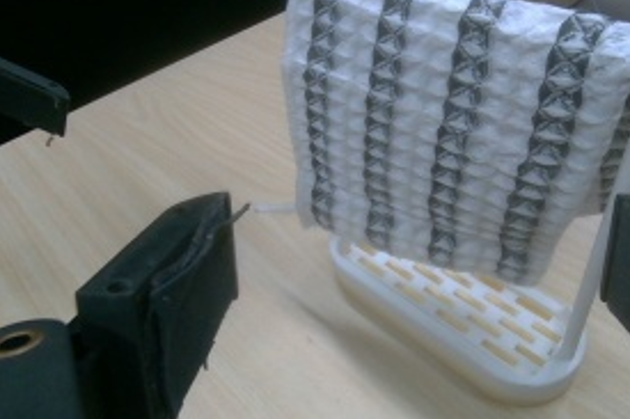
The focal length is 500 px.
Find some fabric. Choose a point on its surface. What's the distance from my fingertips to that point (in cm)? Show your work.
Where the fingertips would meet: pixel (412, 214), depth ≈ 11.2 cm
Fabric: pixel (459, 88), depth ≈ 18.0 cm
Forward = object depth - fingertip depth = 18.0 - 11.2 = 6.8 cm
Right of the fingertips ≈ 2.2 cm
Down from the fingertips ≈ -4.2 cm
Distance = sqrt(forward^2 + right^2 + down^2) = sqrt(6.8^2 + 2.2^2 + (-4.2)^2) = 8.3 cm
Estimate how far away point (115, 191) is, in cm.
41.7
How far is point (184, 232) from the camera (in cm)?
7.8
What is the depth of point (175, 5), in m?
1.102
